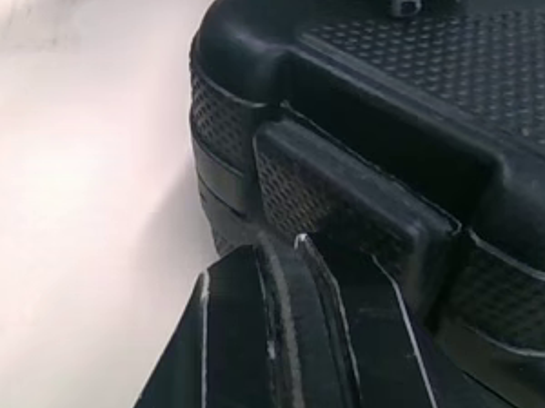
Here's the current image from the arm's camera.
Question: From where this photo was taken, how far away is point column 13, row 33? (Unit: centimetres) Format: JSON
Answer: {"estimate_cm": 20.1}

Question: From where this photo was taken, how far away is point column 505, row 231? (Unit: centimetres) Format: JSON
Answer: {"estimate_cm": 8.2}

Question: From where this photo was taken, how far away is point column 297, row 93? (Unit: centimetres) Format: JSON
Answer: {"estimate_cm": 10.1}

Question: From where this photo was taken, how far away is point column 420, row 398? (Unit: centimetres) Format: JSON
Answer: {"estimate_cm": 6.4}

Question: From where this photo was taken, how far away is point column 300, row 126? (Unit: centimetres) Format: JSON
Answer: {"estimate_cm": 10.3}

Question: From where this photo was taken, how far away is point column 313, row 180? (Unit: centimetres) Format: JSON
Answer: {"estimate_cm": 10.0}

